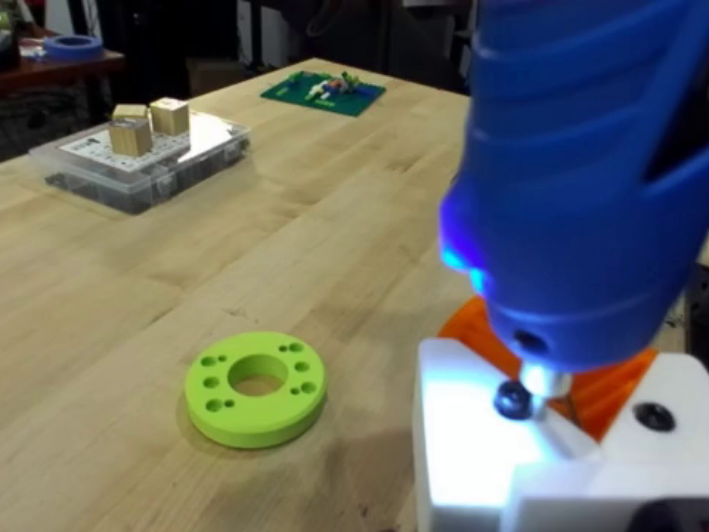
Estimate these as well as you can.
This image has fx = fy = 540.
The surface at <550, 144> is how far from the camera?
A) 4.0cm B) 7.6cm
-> B)
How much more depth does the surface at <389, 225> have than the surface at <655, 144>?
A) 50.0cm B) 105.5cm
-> A)
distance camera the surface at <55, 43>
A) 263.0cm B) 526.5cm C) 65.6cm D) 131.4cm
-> D)
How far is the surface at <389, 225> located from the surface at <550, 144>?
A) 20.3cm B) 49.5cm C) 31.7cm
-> B)
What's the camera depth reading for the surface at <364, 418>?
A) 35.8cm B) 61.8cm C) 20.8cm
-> A)
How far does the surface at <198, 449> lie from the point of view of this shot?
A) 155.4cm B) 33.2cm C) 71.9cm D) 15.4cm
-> B)
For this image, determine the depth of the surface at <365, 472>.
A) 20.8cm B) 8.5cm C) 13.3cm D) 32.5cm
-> D)
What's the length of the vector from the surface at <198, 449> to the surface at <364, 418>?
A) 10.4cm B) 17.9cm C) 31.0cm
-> A)
